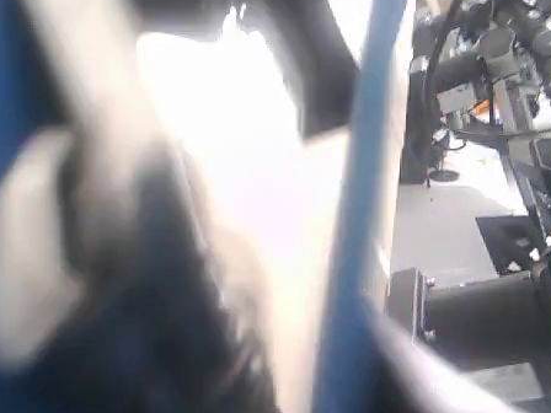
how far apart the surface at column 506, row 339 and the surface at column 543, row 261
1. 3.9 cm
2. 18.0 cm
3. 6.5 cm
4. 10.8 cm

3

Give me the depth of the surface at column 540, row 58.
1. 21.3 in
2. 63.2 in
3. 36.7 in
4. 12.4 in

3

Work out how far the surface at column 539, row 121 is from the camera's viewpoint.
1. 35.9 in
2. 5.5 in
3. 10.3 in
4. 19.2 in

1

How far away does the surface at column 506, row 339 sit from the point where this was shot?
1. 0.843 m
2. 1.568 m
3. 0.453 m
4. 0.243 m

3

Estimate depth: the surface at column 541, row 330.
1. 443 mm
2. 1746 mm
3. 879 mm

1

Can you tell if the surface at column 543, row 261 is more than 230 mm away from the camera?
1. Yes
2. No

1

